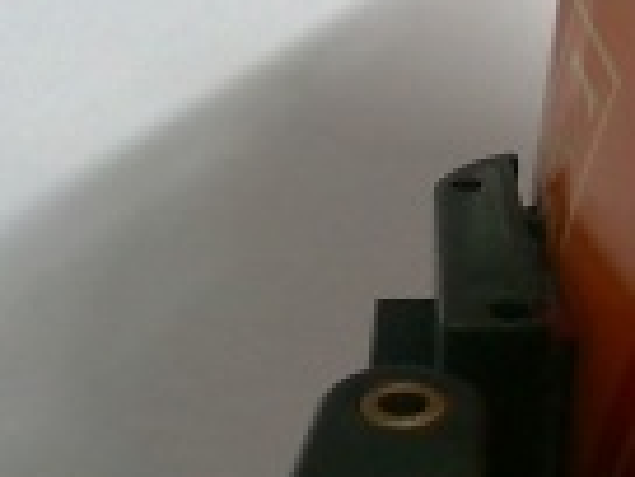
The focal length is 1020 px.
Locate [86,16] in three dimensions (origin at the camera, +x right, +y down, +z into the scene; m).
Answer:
(-0.050, -0.049, 0.227)

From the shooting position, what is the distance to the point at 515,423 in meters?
0.081

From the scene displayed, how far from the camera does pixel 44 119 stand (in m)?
0.210

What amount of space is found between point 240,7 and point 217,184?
0.051m

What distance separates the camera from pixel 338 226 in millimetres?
210

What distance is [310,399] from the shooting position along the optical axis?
188mm

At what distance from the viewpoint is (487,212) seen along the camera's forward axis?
0.325 ft

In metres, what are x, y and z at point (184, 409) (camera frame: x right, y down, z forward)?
(-0.023, 0.030, 0.182)

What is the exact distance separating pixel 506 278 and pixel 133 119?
0.141 metres

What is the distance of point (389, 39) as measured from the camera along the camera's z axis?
24.2cm

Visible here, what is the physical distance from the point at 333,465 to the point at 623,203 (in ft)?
0.094

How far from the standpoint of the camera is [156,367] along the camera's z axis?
18.5 cm

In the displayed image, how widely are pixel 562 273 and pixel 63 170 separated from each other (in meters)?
0.138

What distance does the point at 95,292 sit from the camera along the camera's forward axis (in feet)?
0.627

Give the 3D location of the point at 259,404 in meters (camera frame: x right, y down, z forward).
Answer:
(-0.010, 0.030, 0.185)

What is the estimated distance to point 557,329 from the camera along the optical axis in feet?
0.268

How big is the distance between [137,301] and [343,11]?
3.67 inches

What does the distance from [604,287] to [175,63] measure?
162mm
